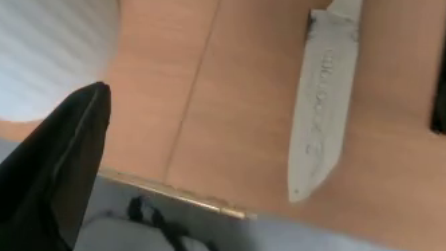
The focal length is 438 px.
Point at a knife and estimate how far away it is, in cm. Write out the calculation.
Position in the image: (331, 85)
Edges: (305, 43), (357, 52)
Apparent span = sqrt((357 - 305)^2 + (52 - 43)^2) = 53 px
Actual span: about 4.5 cm
Distance from the camera = focal length * actual span / apparent span = 438 * 4.5 / 53 = 37.2 cm
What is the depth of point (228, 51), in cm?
39.8
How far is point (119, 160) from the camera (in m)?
0.383
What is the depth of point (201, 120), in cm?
38.4
